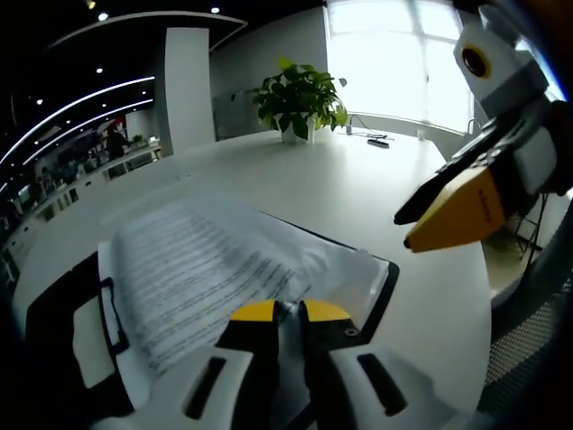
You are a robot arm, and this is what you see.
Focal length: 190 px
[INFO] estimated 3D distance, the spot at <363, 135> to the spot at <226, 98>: 285.1 centimetres
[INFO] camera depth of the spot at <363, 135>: 96.2 centimetres
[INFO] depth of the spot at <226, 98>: 278.4 centimetres
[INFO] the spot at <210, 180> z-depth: 38.8 centimetres
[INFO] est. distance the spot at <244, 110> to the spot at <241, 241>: 317.5 centimetres
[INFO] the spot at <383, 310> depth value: 11.5 centimetres
